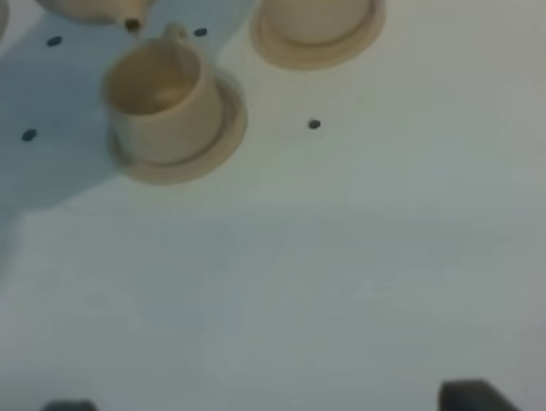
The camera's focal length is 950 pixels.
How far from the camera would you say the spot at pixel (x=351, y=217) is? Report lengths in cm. Approximately 42.4 cm.
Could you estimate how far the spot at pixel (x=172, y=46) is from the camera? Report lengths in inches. I'd say 17.6 in.
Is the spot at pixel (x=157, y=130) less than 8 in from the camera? no
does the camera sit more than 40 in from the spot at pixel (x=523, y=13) no
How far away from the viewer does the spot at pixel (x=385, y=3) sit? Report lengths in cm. 50.4 cm or so.
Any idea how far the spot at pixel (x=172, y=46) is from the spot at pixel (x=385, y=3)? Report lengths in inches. I'd say 4.9 in.
